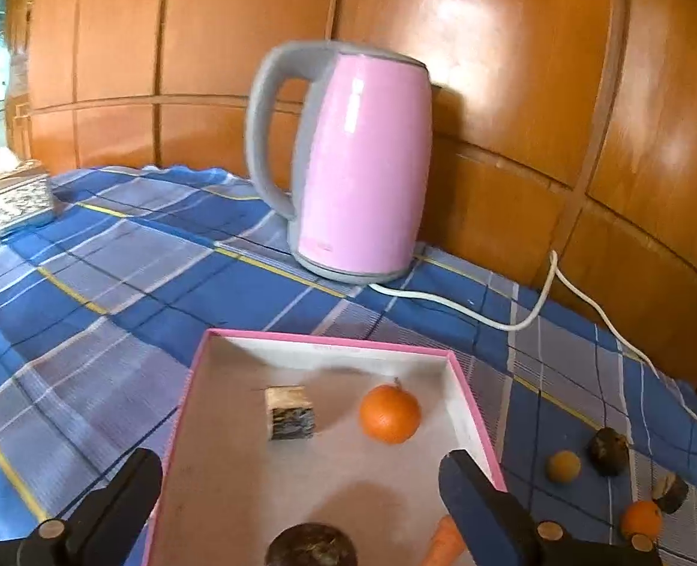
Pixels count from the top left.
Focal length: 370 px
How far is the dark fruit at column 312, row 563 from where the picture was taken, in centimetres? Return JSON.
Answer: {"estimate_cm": 12.8}
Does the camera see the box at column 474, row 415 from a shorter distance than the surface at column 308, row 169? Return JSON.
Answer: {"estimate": true}
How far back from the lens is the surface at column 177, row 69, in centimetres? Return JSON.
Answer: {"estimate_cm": 58.1}
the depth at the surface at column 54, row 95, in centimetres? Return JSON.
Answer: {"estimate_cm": 73.5}
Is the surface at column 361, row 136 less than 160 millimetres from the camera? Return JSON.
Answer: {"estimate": false}
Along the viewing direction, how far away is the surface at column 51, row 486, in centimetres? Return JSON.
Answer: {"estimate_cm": 13.8}
